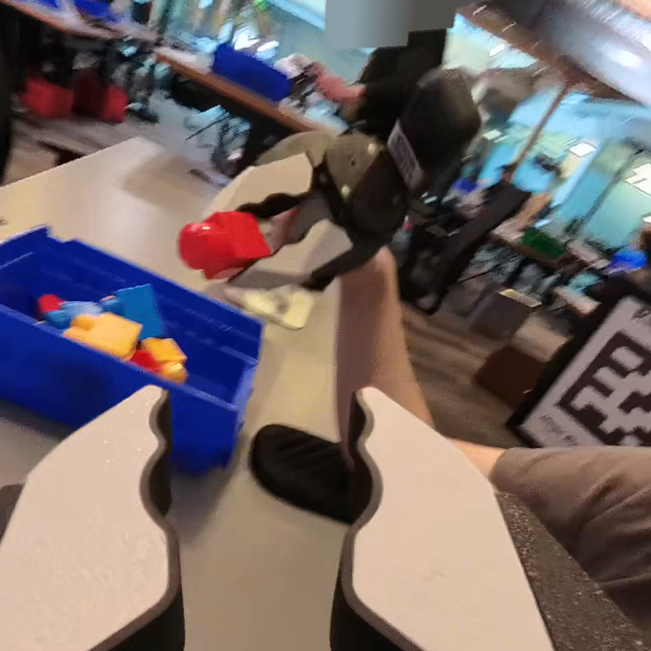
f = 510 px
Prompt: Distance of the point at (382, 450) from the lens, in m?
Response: About 0.102 metres

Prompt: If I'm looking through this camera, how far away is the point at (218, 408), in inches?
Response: About 17.3 inches

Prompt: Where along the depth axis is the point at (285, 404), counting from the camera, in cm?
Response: About 70.2 centimetres

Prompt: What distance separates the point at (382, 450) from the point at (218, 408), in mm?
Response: About 358 millimetres

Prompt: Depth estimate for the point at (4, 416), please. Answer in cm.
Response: About 43.4 centimetres

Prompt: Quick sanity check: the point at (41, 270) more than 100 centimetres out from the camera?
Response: No

